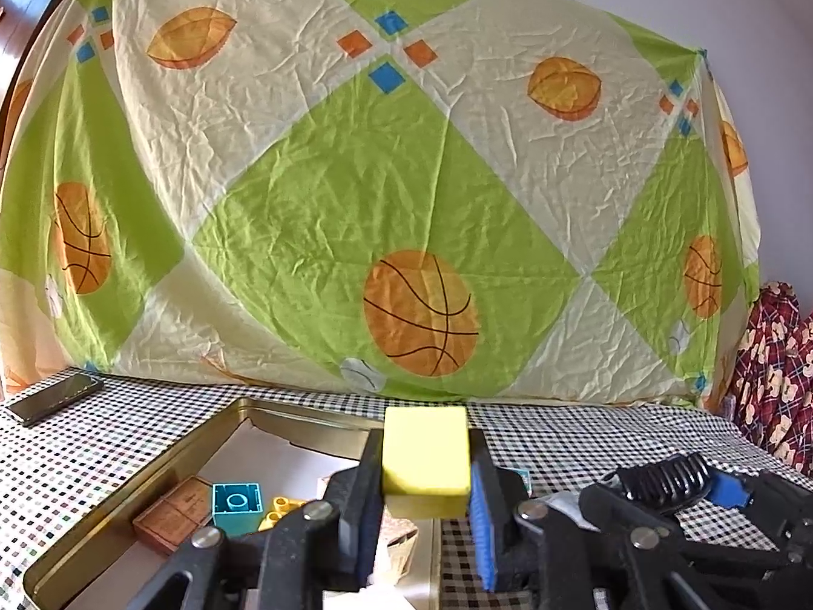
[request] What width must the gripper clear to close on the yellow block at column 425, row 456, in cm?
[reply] 2.5 centimeters
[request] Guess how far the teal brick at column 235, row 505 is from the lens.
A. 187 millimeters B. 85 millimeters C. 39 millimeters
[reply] A
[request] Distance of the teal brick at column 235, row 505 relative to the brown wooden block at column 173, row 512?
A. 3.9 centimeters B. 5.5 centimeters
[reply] B
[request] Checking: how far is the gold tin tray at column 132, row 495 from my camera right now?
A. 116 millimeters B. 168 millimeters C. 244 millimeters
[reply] B
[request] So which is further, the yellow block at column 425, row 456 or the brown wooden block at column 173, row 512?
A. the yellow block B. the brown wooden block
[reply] B
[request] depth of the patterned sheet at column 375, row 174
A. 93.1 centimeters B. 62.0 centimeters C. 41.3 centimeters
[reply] C
